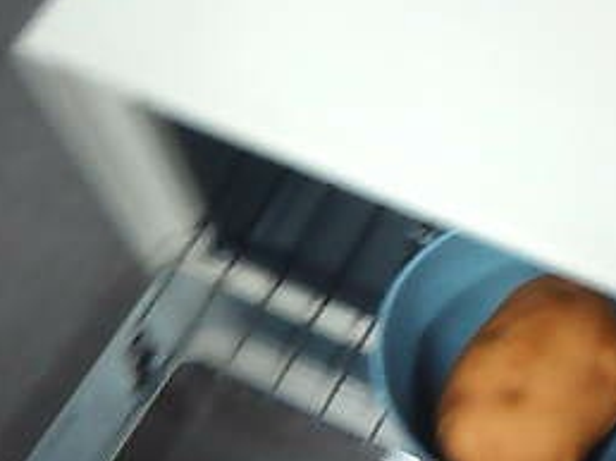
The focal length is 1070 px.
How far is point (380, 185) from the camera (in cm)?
32.3
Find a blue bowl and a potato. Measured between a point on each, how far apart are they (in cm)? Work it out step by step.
Blue bowl: at (452, 285), depth ≈ 39.9 cm
Potato: at (543, 380), depth ≈ 36.3 cm
Gap in the image plane ≈ 4.5 cm
Depth gap = 39.9 − 36.3 = 3.6 cm
Total distance = √(gap in the image plane² + depth gap²) = √(4.5² + 3.6²) = 5.8 cm
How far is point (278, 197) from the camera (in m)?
0.425
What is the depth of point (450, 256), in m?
0.385
